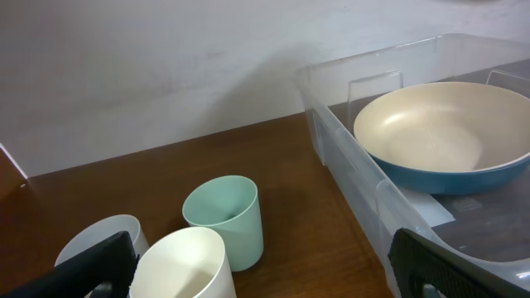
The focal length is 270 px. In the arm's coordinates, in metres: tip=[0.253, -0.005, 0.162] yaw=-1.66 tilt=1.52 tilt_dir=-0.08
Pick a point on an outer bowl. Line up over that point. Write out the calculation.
Outer bowl: at (440, 132)
Going straight down, the gripper lands: below the image
Offset right in the image ≈ 0.230 m
Offset up in the image ≈ 0.286 m
Image right, in the arm's axes = (cos(yaw), sin(yaw)) = (cos(-1.66), sin(-1.66)) = (-0.089, -0.996)
Image up, in the arm's axes = (-sin(yaw), cos(yaw)) = (0.996, -0.089)
Move = offset right × image right + offset up × image up = 0.230 × (-0.089, -0.996) + 0.286 × (0.996, -0.089) = (0.264, -0.255) m
New position = tip + move = (0.253, -0.005) + (0.264, -0.255) = (0.517, -0.260) m
Length of the move = √(0.264² + (-0.255)²) = 0.367 m
Lined up already (within 0.02 m)? 0.367 ≥ 0.02, so no
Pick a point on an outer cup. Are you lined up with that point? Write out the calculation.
Outer cup: at (221, 204)
Going straight down, the gripper lands: below the image
Offset right in the image ≈ -0.079 m
Offset up in the image ≈ 0.182 m
Image right, in the arm's axes = (cos(yaw), sin(yaw)) = (cos(-1.66), sin(-1.66)) = (-0.089, -0.996)
Image up, in the arm's axes = (-sin(yaw), cos(yaw)) = (0.996, -0.089)
Move = offset right × image right + offset up × image up = -0.079 × (-0.089, -0.996) + 0.182 × (0.996, -0.089) = (0.188, 0.062) m
New position = tip + move = (0.253, -0.005) + (0.188, 0.062) = (0.441, 0.057) m
Length of the move = √(0.188² + 0.062²) = 0.198 m
Lined up (within 0.02 m)? 0.198 ≥ 0.02, so no
